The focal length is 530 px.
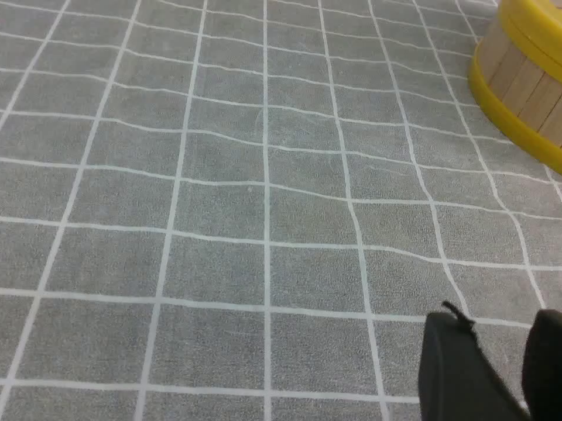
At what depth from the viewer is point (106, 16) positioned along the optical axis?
0.389 meters

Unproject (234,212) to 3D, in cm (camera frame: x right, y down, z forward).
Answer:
(-2.4, 0.1, 27.6)

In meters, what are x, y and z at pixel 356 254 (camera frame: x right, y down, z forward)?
(0.039, 0.023, 0.272)

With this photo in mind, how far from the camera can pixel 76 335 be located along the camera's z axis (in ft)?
0.695

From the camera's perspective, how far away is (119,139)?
299 millimetres

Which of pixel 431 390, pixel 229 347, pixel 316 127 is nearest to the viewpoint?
pixel 431 390

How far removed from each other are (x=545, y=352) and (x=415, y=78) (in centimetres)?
34.4

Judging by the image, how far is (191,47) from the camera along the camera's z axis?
1.262ft

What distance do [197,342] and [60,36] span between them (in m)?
0.249

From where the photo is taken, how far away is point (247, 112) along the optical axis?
1.121ft

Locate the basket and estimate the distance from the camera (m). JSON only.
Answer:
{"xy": [556, 111], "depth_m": 0.347}

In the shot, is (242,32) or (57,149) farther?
(242,32)

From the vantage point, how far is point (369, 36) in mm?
452

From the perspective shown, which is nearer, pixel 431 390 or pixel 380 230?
pixel 431 390

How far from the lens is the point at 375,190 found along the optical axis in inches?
12.23

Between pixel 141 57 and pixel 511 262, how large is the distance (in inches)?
10.54

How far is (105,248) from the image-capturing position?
24.4cm

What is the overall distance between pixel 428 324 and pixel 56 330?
0.159 meters
